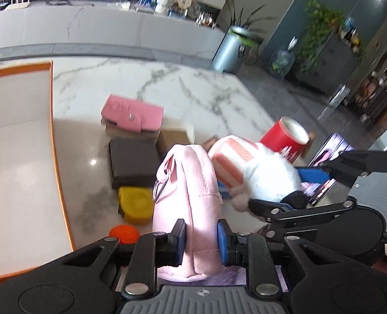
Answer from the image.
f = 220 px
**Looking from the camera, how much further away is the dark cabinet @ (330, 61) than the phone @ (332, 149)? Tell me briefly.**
My estimate is 2.05 metres.

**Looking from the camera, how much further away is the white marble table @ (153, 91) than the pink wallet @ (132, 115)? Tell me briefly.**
My estimate is 0.17 metres.

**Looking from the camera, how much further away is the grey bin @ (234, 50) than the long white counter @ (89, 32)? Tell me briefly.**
My estimate is 0.35 metres.

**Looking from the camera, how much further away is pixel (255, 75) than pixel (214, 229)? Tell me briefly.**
My estimate is 2.11 metres.

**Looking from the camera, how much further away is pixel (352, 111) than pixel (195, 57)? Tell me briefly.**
My estimate is 1.78 metres.

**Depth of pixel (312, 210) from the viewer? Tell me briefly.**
That's 0.15 metres.

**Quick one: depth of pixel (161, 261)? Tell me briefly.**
Approximately 0.10 metres.

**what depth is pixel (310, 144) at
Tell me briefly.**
I'd say 0.48 metres.

